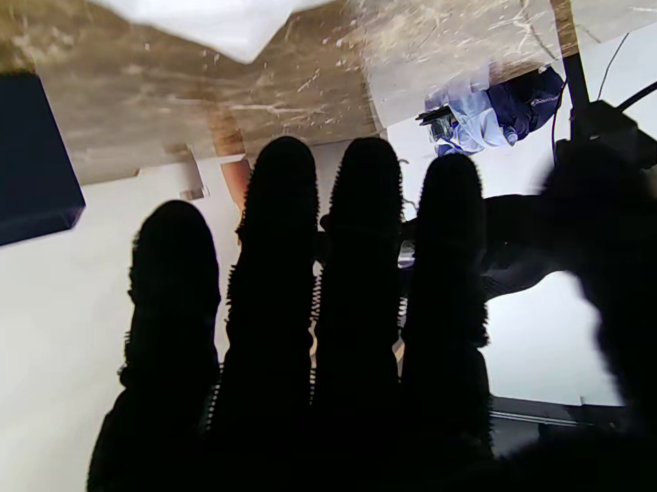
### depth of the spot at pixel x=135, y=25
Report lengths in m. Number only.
0.189

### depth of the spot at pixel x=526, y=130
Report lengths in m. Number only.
1.093

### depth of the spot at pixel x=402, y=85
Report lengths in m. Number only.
0.483

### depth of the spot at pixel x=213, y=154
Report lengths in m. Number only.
0.588

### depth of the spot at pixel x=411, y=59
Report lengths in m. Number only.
0.379

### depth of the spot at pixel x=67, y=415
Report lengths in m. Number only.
0.527

